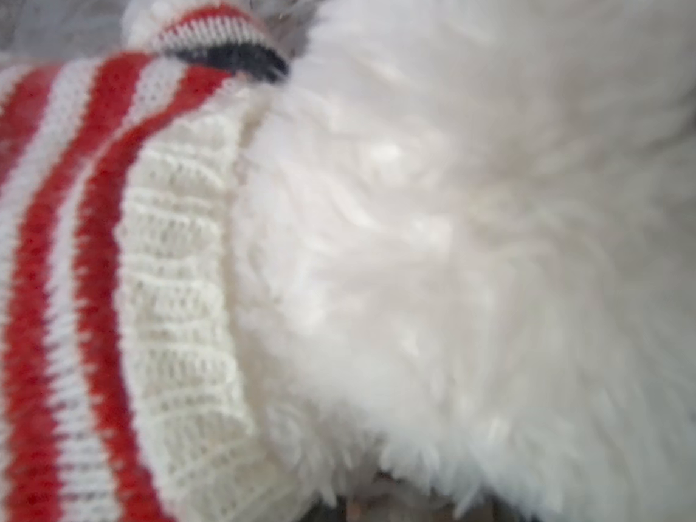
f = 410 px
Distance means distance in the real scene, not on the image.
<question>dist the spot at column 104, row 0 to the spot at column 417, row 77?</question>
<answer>around 21.6 cm</answer>
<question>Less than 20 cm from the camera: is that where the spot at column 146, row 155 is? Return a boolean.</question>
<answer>true</answer>
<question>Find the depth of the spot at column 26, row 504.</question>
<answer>around 8.0 cm</answer>
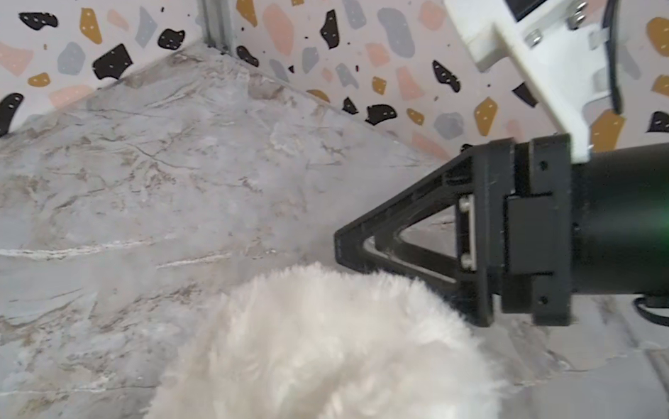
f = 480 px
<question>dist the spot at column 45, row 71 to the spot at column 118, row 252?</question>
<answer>around 30.0 cm</answer>
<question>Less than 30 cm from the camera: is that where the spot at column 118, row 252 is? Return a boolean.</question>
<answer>false</answer>
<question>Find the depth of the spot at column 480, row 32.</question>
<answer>around 22.0 cm</answer>
